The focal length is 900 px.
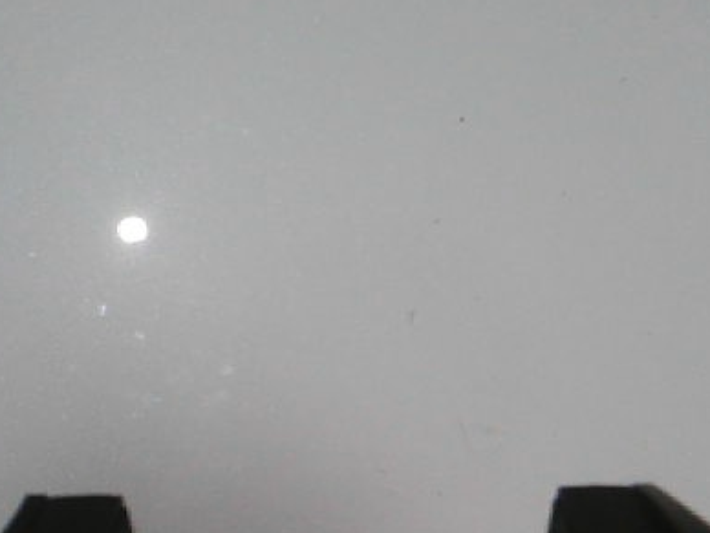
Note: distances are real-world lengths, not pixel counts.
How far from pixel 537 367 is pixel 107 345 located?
18.8cm

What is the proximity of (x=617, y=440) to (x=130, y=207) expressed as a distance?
24.1cm

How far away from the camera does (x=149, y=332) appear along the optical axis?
1.277 feet

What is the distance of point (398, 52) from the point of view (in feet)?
1.592

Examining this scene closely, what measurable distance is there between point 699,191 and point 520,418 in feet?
0.521

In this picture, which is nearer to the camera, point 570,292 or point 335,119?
point 570,292

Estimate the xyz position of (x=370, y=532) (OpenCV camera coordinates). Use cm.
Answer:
(0.6, 10.6, 35.4)

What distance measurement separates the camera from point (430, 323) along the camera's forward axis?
405 millimetres

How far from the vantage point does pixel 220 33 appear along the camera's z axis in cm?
48.0

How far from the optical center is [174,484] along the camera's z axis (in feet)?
1.169

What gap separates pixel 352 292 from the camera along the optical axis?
0.409 meters

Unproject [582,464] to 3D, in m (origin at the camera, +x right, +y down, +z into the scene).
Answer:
(0.095, 0.083, 0.378)

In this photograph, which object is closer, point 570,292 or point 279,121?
point 570,292

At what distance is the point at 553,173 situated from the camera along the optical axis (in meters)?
0.454

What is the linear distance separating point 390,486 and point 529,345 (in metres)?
0.092

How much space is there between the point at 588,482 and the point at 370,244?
14.2cm

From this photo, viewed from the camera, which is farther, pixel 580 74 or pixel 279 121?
pixel 580 74

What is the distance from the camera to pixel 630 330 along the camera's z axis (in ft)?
1.355

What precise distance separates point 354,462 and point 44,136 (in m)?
0.219

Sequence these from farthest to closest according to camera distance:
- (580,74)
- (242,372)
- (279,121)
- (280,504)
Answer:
(580,74)
(279,121)
(242,372)
(280,504)

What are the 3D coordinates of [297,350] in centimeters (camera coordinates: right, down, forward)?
(-2.5, 3.7, 39.1)

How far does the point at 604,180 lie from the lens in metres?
0.455

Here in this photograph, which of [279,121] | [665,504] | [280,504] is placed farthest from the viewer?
[279,121]
